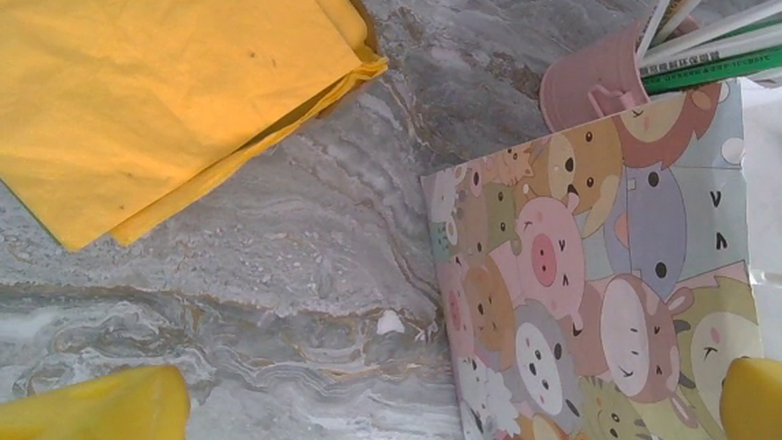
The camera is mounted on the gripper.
Q1. Check whether the yellow napkin seen at <171, 43> lies right of the TCP.
A1. No

Q2. Robot, is the cartoon-printed bag seen at <592, 252> under 94 millimetres from your finger tips?
A2. No

Q3. tcp to the yellow napkin seen at <171, 43> along the approach axis, how far
(in mm) Number only.
A3. 239

Q4. How much higher or lower than the tool line is the yellow napkin seen at <171, 43>, as seen by the wrist camera in mm? Number only. Count down as positive.
A4. -17

